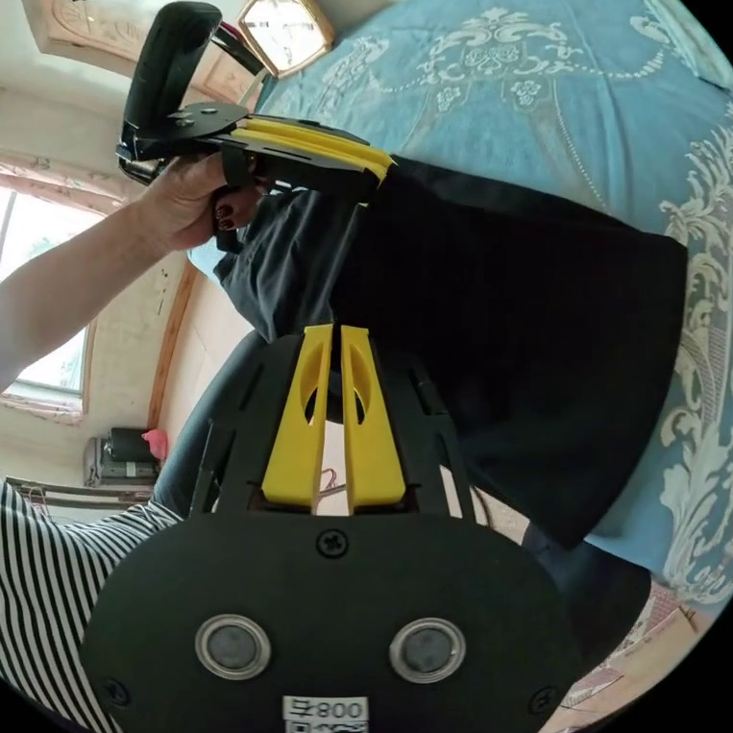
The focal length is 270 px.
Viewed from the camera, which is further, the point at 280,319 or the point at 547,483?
the point at 280,319

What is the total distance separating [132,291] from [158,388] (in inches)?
56.93

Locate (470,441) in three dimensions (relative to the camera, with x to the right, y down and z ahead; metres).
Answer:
(0.092, 0.067, 0.228)

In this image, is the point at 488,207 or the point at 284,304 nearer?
the point at 488,207

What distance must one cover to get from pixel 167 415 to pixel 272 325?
3632mm

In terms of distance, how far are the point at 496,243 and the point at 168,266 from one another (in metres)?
3.736

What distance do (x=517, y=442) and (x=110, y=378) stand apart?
4.298 m

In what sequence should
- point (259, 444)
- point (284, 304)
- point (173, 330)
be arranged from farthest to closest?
1. point (173, 330)
2. point (284, 304)
3. point (259, 444)

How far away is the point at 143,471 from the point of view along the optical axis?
282.4 cm

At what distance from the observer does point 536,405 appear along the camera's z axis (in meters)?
0.199

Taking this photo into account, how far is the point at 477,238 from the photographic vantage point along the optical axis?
0.762ft

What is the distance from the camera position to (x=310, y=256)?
14.86 inches

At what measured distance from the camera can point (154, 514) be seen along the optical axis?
0.304m

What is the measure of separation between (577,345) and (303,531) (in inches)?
9.08

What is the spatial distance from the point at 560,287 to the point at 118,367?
4261 millimetres

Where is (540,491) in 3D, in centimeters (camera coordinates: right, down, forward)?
(14.3, 10.4, 18.6)

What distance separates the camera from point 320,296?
36.2 cm

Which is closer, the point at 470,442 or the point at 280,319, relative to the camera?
the point at 470,442

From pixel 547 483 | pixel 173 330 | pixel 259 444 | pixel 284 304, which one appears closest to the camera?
pixel 259 444

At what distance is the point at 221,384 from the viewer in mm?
411

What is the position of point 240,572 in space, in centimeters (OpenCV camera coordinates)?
(-2.3, 4.1, 4.1)

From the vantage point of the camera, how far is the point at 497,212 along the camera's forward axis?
225 mm

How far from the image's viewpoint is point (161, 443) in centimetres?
279.1
